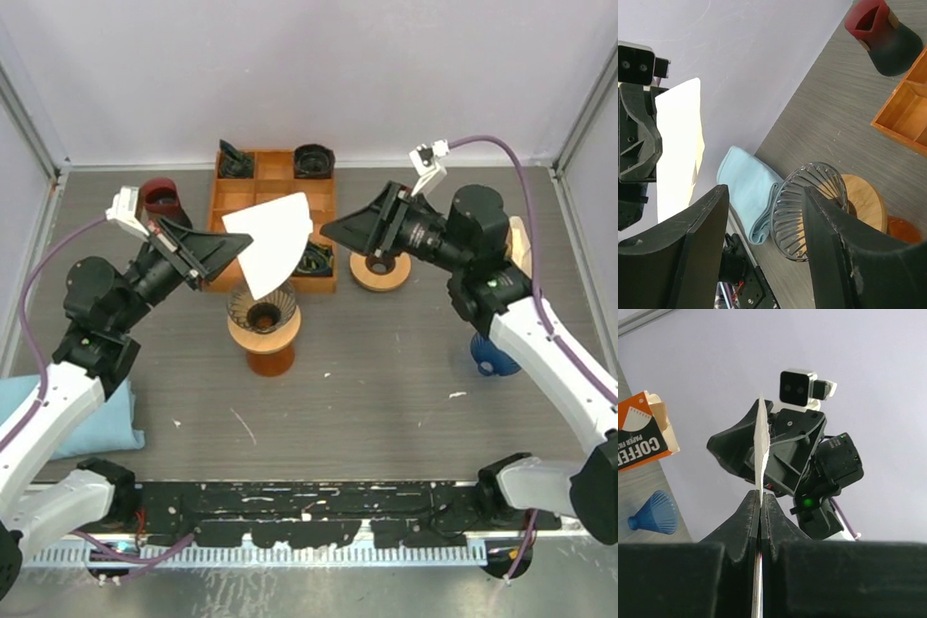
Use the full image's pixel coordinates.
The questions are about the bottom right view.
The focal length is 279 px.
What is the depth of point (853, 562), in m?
0.033
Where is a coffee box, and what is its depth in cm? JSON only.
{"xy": [635, 437], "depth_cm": 58.7}
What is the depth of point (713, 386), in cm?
81.4
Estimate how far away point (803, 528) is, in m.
0.415
